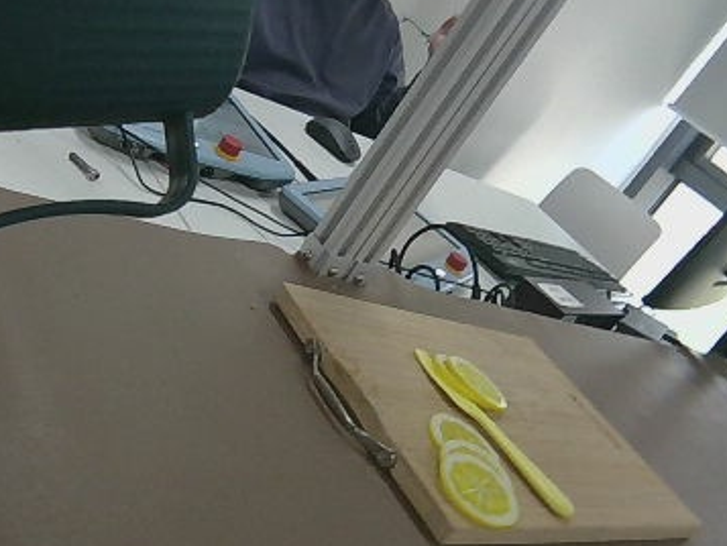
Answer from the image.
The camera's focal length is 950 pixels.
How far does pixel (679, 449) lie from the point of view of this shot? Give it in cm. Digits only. 96.6
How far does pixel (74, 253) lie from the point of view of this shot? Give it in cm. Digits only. 60.4
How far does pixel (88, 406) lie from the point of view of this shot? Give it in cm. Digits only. 48.8
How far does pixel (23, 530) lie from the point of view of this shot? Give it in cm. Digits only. 39.5
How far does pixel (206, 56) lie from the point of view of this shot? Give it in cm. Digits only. 25.7
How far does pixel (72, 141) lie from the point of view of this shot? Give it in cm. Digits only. 100.3
